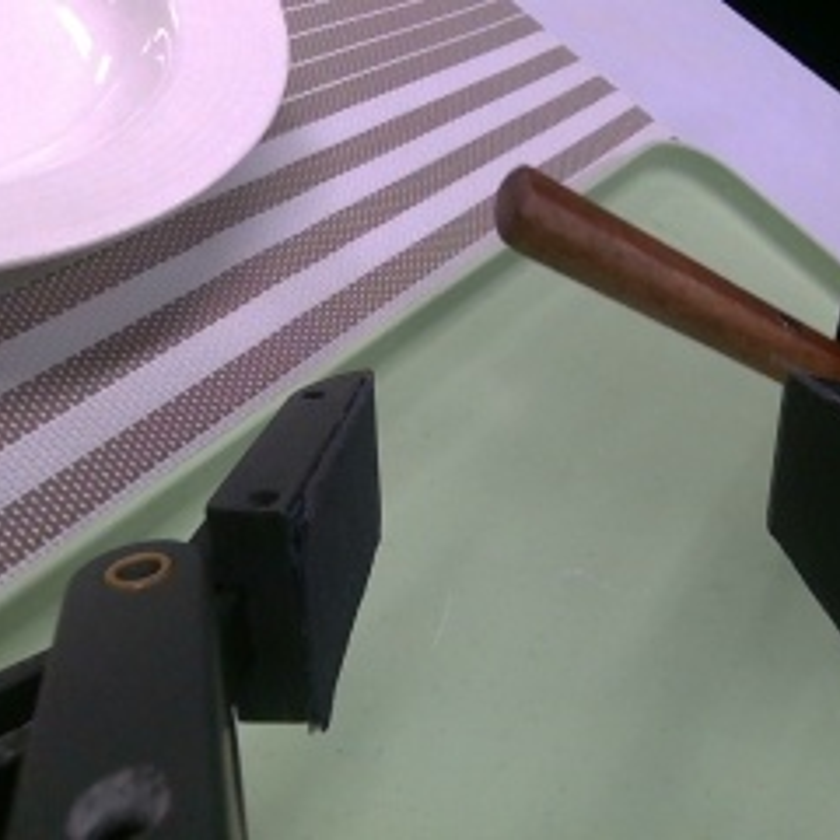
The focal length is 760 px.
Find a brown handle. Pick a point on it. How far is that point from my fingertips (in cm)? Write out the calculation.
Where the fingertips would meet: at (568, 433), depth ≈ 11.2 cm
Brown handle: at (554, 225), depth ≈ 12.8 cm
Ahead = object depth − fingertip depth = 12.8 − 11.2 = 1.6 cm
Right of the fingertips ≈ -0.1 cm
Down from the fingertips ≈ -3.5 cm
Total distance = √(ahead² + right² + down²) = √(1.6² + (-0.1)² + (-3.5)²) = 3.8 cm
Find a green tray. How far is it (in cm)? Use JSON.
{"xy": [607, 687], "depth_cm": 18.5}
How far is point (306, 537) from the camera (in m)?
0.08
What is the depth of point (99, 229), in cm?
15.9
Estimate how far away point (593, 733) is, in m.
0.18
